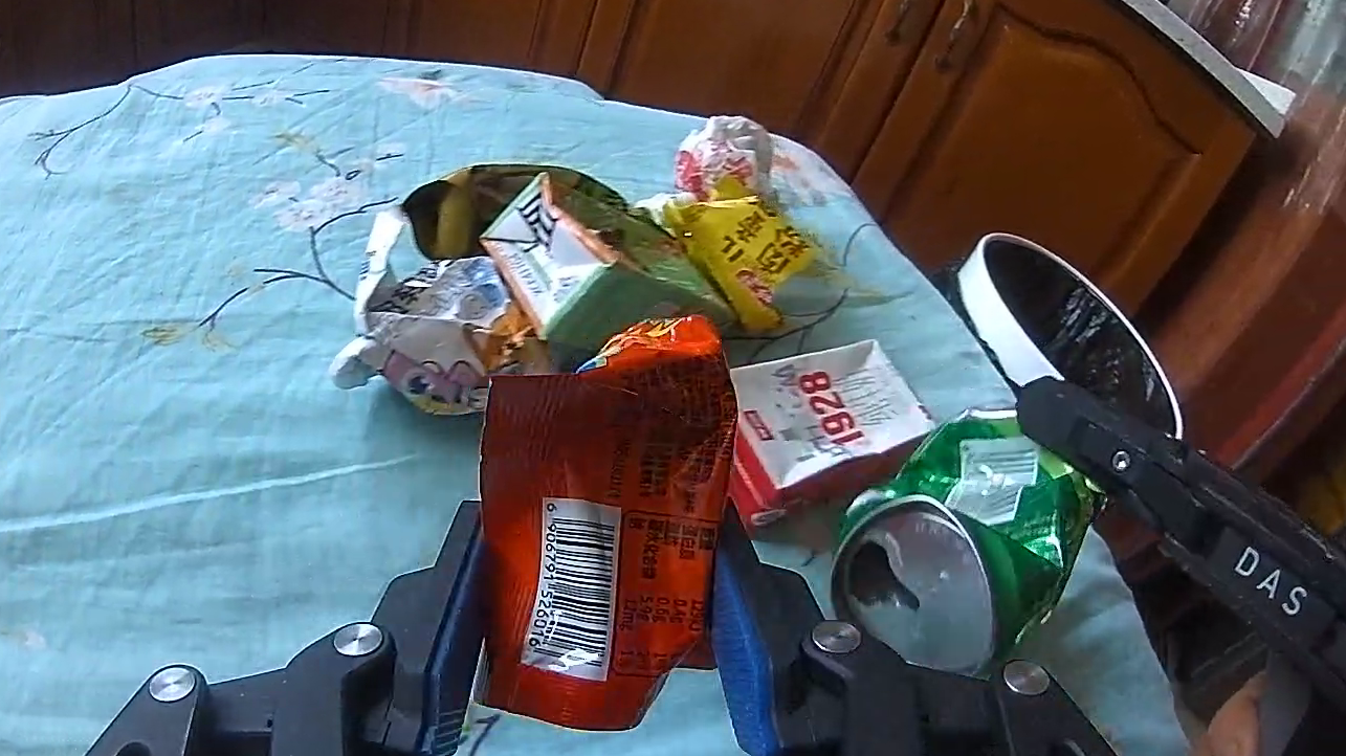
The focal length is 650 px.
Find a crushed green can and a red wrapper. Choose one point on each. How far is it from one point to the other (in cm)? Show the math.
Crushed green can: at (971, 542), depth: about 13.1 cm
Red wrapper: at (610, 516), depth: about 9.9 cm
Offset across the image: about 8.9 cm
Depth offset = 13.1 - 9.9 = 3.2 cm
Total distance = sqrt(offset across the image^2 + depth offset^2) = sqrt(8.9^2 + 3.2^2) = 9.5 cm
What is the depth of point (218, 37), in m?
1.19
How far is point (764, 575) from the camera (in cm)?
9.2
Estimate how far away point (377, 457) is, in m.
0.20
